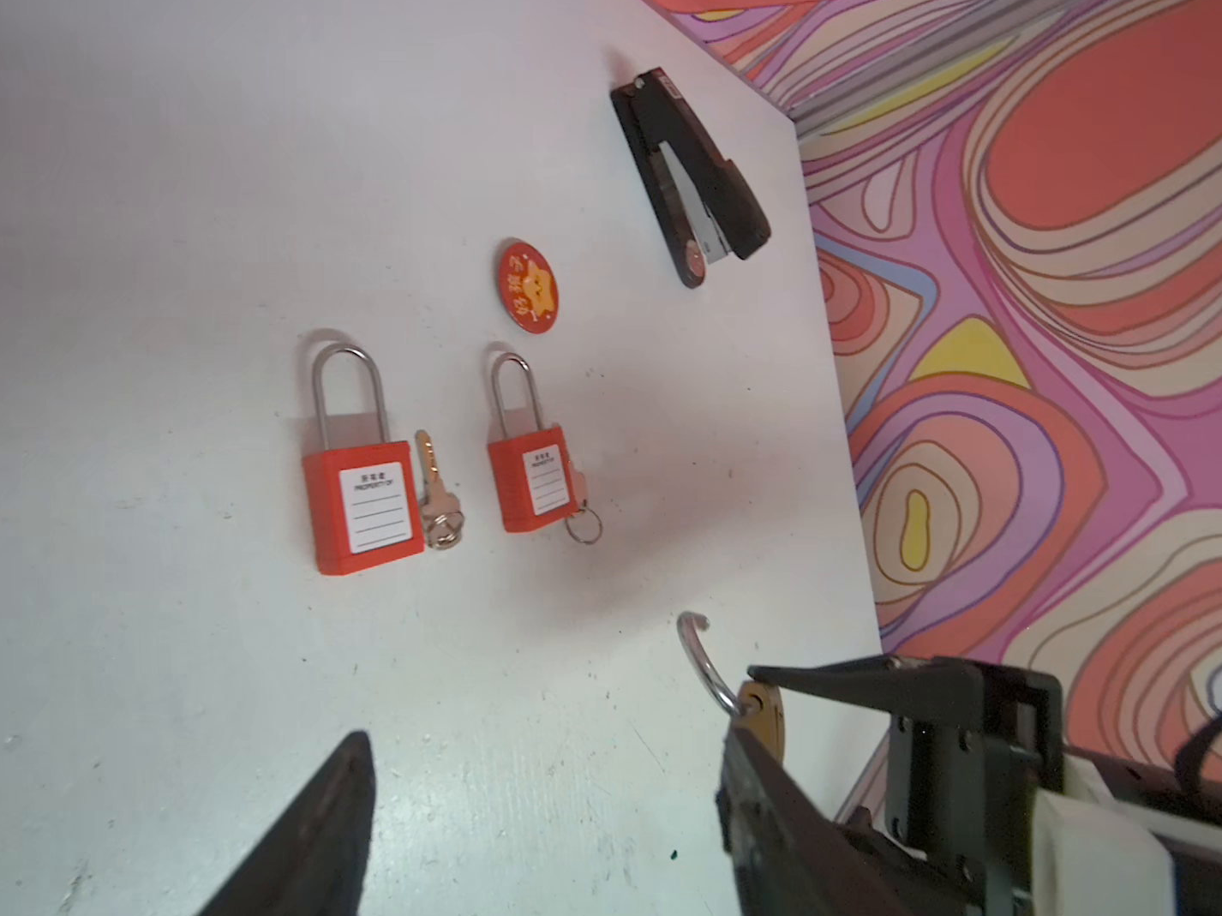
For someone standing behind the camera and facing the same way, is the padlock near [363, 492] to their left or right of the black stapler?
Answer: Left.
If the image's left-right axis were reversed, which side of the key near [443, 513] would the black stapler be on: left or right?
Answer: Left.
Which side of the padlock do I nudge, right or left, so it ends up farther from the middle of the image?
Answer: Right.
Would the black stapler need a longer hook than the key near [443, 513] to pull it in to the camera?
Answer: Yes.
